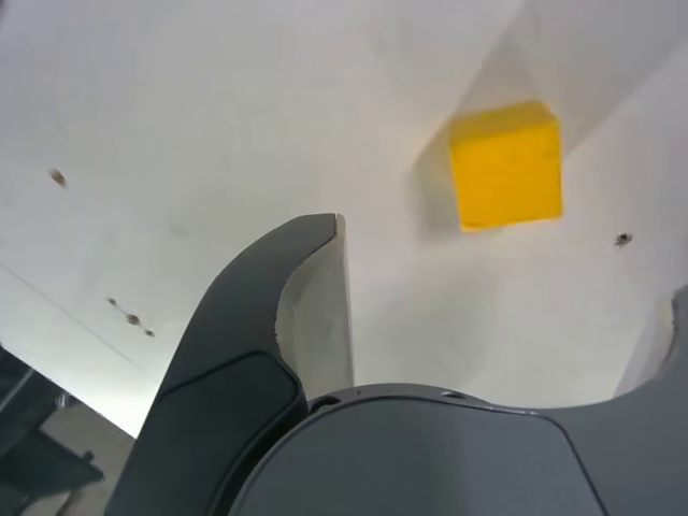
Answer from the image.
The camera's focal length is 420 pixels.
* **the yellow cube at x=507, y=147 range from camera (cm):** 15.9
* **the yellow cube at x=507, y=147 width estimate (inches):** 1.5
